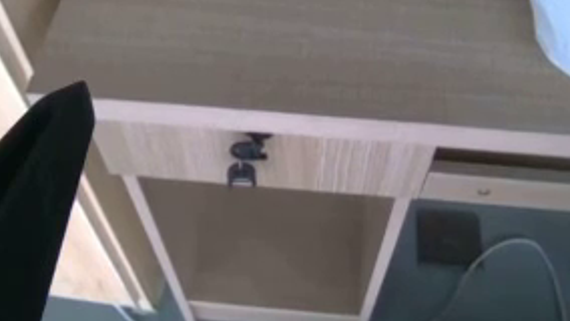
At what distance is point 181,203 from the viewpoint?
0.925 m

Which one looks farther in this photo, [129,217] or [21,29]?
[129,217]

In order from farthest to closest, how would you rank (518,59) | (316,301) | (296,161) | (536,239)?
(536,239) > (316,301) > (296,161) > (518,59)

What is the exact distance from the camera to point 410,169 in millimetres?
579

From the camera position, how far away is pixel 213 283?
1.047 m

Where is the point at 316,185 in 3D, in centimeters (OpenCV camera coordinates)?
(2.6, 2.3, 61.5)

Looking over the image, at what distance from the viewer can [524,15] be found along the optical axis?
21.68 inches

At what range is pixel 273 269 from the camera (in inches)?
41.84

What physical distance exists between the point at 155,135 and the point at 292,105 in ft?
0.427

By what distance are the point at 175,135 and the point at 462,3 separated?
0.863 ft

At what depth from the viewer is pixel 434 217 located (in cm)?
124.3

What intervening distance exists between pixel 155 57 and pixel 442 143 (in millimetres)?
229

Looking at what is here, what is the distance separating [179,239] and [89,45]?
17.50 inches

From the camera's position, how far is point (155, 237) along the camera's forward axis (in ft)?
2.623

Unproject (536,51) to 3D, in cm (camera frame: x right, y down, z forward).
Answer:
(19.8, -8.6, 52.9)

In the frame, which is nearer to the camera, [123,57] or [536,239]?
[123,57]

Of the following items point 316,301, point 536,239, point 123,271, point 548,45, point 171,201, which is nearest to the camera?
point 548,45

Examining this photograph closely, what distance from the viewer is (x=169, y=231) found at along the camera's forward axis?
851 millimetres

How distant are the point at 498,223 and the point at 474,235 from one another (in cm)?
5.4

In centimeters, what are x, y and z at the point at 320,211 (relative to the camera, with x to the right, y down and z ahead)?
(5.5, 8.5, 111.5)

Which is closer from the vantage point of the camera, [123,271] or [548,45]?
[548,45]

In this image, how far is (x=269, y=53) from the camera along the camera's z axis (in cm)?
52.1

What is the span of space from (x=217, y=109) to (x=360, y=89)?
108mm
